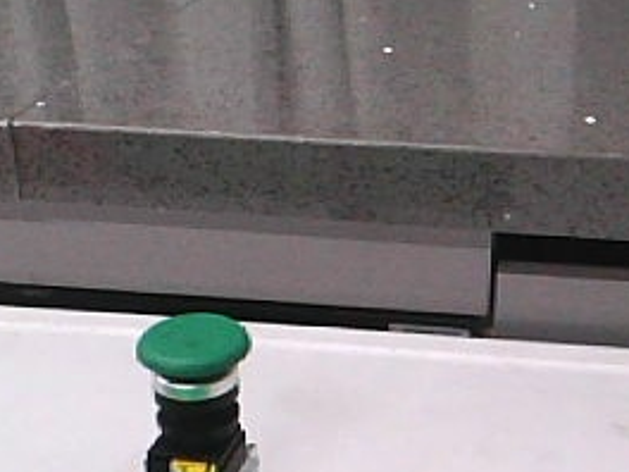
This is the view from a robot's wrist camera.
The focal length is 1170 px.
In this image, the depth of the point at x=156, y=132 is roughly 0.538 metres.
From the viewpoint of this photo, the point at x=191, y=325 is 0.406 metres away.
The z-distance from the camera to the point at x=570, y=349 is 0.540 metres.
The distance from the camera to the point at x=232, y=454 is 0.409 metres.
Along the camera's viewing axis, the point at x=527, y=270 is 0.546 metres out.
The photo places the point at x=277, y=280 at a depth of 0.574 metres.
